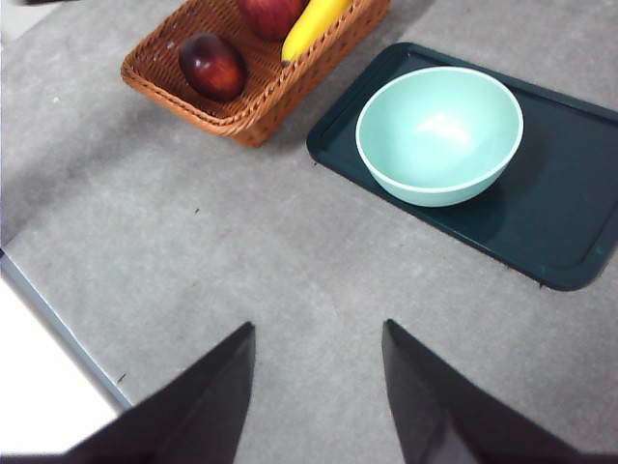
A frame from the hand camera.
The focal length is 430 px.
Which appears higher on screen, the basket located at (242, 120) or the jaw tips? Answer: The basket located at (242, 120).
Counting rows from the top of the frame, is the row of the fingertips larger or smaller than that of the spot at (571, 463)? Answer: Smaller.
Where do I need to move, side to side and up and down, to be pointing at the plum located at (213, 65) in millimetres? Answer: 101 millimetres to the left, then 68 millimetres up.
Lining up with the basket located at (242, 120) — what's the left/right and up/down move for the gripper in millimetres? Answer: 63 millimetres to the left, then 26 millimetres up.
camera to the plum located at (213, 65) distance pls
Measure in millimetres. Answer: 429 millimetres.
